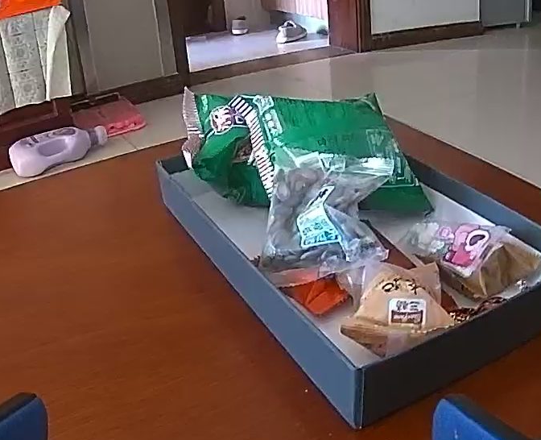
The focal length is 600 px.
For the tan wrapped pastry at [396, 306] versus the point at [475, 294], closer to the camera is the tan wrapped pastry at [396, 306].
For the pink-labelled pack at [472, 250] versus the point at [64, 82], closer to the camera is the pink-labelled pack at [472, 250].
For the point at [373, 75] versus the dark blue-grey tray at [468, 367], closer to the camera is the dark blue-grey tray at [468, 367].
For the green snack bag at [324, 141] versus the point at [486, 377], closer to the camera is the point at [486, 377].
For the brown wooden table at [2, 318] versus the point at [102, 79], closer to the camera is the brown wooden table at [2, 318].
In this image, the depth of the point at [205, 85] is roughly 102.3 inches.
